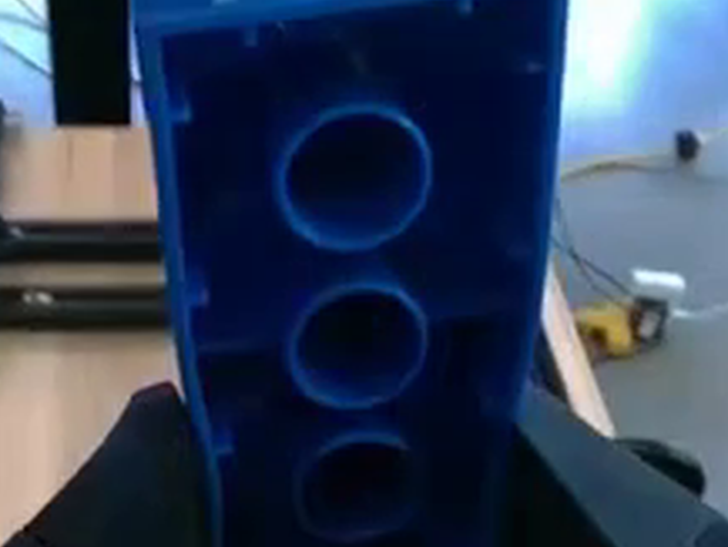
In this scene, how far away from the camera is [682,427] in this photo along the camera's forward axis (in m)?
1.76

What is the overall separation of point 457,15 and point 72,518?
46 mm

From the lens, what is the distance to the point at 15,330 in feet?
1.97

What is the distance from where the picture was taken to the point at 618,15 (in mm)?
2655

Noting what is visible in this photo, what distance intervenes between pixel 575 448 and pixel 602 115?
2333 millimetres

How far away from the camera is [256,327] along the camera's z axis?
0.299ft

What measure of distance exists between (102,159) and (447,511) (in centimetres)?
64.6

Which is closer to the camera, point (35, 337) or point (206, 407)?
point (206, 407)

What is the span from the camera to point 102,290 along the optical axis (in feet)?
2.02

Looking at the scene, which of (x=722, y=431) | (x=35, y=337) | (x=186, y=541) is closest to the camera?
(x=186, y=541)

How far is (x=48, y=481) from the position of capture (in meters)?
0.54

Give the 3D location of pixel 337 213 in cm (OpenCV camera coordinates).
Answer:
(-0.2, -0.5, 8.7)

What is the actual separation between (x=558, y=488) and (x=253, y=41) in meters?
0.04

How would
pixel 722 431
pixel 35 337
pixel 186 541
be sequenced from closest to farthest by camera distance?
pixel 186 541, pixel 35 337, pixel 722 431

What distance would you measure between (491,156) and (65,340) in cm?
54.7

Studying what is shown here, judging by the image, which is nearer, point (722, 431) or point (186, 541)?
point (186, 541)

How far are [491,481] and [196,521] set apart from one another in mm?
23

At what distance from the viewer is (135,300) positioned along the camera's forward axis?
0.61m

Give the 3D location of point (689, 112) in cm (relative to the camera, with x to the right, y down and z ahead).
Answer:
(67.7, -34.1, 239.2)

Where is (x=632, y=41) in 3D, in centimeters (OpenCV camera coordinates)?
(60.4, -53.1, 257.6)

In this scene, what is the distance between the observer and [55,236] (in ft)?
2.08

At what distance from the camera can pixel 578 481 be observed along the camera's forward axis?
8.6cm
